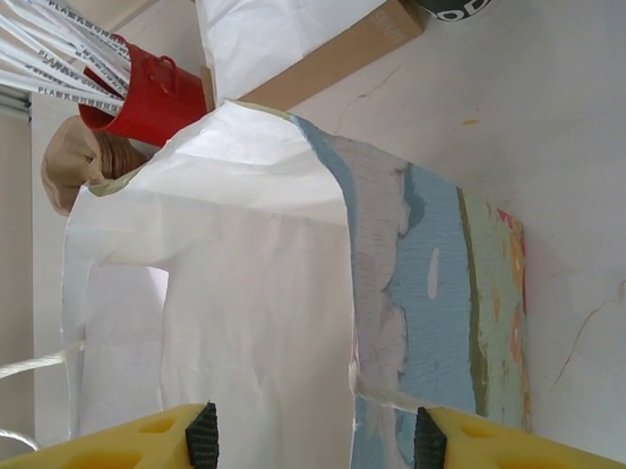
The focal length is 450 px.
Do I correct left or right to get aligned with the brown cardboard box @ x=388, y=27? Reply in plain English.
Right, that's it.
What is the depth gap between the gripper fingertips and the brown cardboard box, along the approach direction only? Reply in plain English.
33.8 cm.
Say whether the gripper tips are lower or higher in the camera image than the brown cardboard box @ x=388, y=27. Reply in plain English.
The gripper tips are lower in the camera image.
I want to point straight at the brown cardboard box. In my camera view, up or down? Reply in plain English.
Up, in the camera frame.
